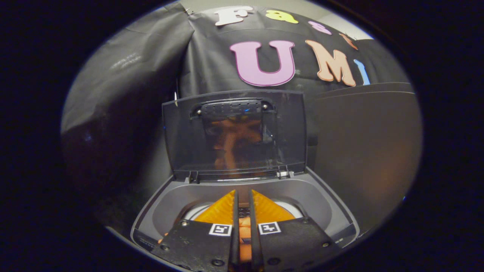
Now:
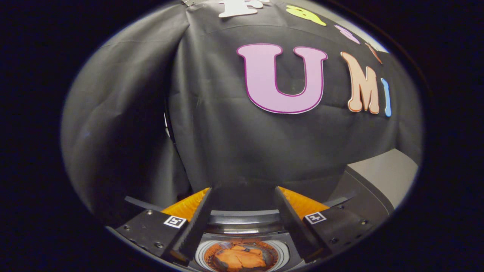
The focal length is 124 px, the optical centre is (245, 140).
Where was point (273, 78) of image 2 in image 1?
[256, 63]
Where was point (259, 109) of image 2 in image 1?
[248, 84]
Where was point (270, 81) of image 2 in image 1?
[255, 65]
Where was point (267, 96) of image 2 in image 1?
[253, 76]
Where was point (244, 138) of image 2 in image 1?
hidden
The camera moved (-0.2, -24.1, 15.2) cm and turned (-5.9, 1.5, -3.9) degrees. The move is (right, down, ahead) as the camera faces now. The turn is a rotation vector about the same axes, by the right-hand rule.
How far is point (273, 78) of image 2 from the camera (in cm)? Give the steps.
Same point in image 1: (256, 63)
Lens distortion: too large to triangulate
Estimated depth: about 25.2 cm
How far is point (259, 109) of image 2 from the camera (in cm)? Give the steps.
Same point in image 1: (248, 84)
Lens distortion: too large to triangulate
Estimated depth: about 28.8 cm
